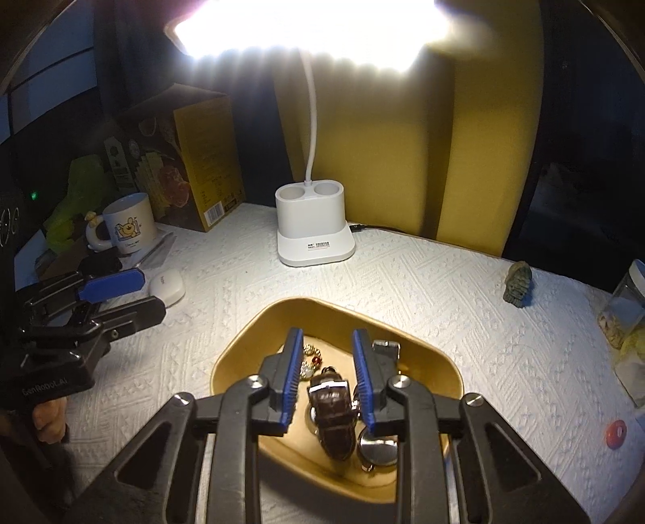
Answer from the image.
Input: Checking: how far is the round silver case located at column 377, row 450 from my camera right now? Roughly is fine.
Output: 14 cm.
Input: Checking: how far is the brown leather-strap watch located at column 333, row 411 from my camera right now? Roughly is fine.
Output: 12 cm.
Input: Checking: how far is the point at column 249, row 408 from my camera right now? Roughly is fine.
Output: 7 cm.
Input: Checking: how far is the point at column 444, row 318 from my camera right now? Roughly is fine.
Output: 24 cm.
